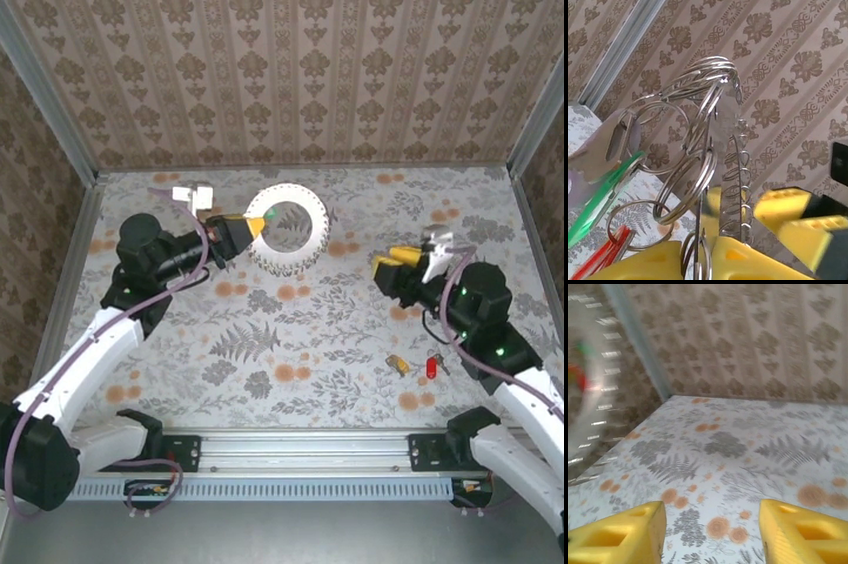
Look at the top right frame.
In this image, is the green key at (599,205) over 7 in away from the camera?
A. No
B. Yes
A.
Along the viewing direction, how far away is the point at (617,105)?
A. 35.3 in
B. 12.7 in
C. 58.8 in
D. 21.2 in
A.
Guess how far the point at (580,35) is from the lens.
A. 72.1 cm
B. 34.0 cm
A.
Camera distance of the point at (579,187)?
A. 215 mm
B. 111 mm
B.
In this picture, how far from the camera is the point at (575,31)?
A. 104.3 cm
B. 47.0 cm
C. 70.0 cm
C.
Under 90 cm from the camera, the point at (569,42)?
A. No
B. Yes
B.
